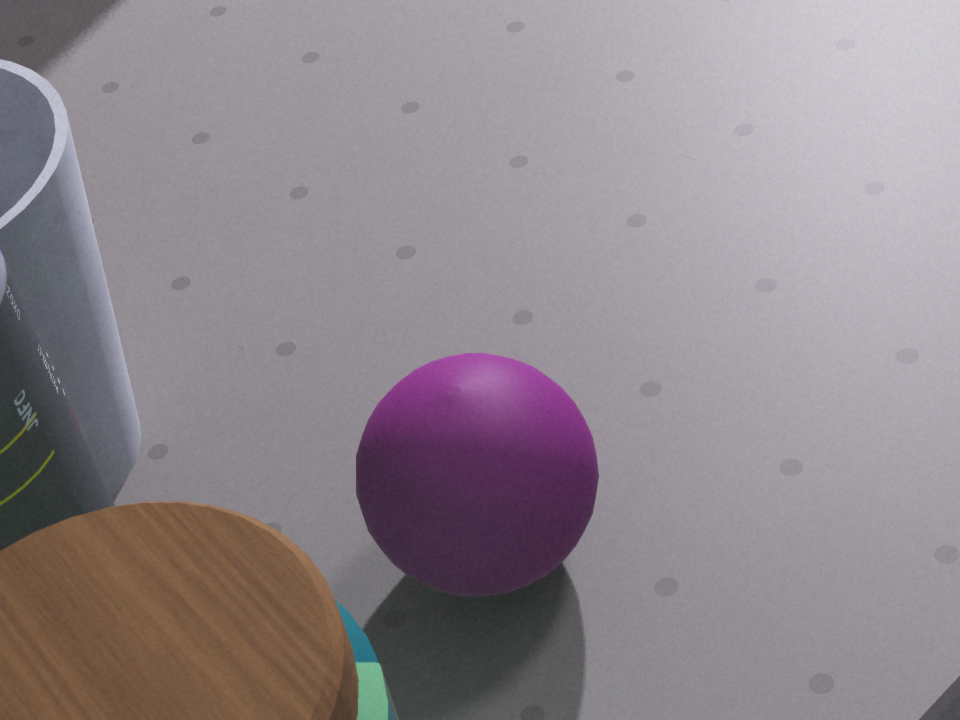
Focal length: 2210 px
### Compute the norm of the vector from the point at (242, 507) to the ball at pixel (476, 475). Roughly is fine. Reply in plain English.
About 96 millimeters apart.

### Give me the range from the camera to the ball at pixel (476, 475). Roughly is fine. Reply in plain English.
About 489 millimeters from the camera.

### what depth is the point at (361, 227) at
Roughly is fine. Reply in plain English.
About 632 millimeters.

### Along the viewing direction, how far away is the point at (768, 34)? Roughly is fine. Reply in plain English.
It's 661 millimeters away.

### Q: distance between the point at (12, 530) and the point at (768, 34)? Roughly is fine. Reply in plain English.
About 305 millimeters, straight-line.

